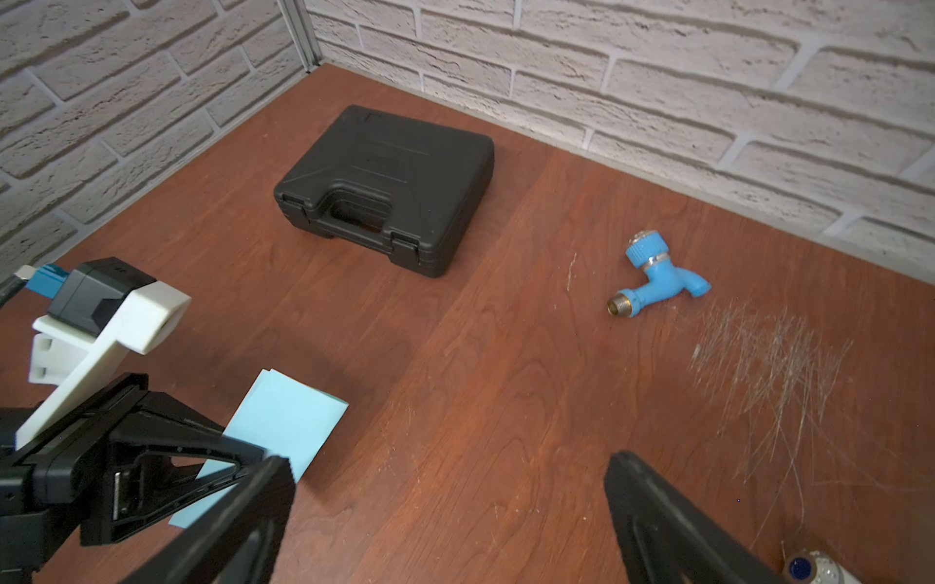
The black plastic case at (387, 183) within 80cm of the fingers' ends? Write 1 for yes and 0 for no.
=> 1
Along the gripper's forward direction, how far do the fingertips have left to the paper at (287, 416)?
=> 12.4cm.
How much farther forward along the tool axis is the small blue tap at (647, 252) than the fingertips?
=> 27.7cm.
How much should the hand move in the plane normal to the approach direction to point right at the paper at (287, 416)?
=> Left 13.2cm, down 11.1cm.
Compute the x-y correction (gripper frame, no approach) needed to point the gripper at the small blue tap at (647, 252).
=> Right 21.0cm, down 3.9cm.
